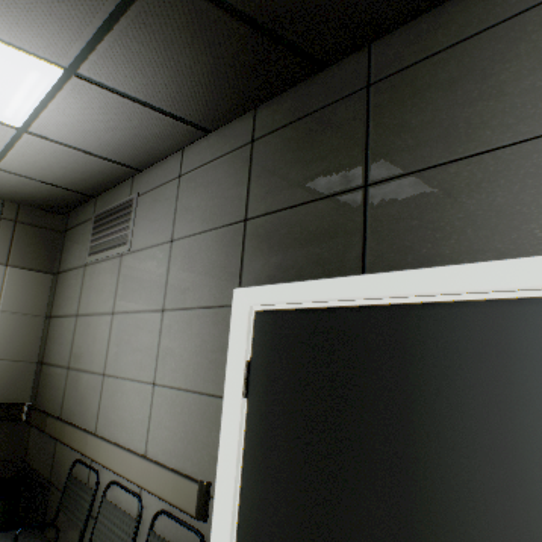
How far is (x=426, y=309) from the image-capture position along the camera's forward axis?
1800 millimetres

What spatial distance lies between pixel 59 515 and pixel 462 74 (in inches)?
163

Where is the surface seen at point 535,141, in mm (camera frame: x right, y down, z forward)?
(842, -425, 1676)

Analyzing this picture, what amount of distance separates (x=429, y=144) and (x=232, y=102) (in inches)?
50.9

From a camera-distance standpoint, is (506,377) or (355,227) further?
(355,227)

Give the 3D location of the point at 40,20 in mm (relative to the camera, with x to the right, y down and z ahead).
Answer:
(-1106, -1199, 2140)

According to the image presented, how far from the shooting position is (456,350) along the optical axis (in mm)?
1695

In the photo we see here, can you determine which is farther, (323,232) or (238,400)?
(238,400)

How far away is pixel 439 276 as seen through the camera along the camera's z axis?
5.85 ft

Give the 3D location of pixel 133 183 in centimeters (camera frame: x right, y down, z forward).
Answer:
(-120, -75, 403)

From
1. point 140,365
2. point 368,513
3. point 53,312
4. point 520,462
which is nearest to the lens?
point 520,462

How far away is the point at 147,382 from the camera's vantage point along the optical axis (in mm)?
3211

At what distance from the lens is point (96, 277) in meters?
4.25

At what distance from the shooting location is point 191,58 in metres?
2.40

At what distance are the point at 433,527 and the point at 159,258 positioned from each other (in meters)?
2.39

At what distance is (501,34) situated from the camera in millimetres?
1827

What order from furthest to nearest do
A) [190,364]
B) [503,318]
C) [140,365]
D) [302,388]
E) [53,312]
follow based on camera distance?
[53,312] → [140,365] → [190,364] → [302,388] → [503,318]

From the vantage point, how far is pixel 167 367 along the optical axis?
121 inches

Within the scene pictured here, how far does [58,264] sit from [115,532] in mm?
3103

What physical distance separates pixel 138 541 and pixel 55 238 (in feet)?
11.6

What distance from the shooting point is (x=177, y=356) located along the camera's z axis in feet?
9.83

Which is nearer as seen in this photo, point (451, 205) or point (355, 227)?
point (451, 205)

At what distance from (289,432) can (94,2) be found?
2.08 metres
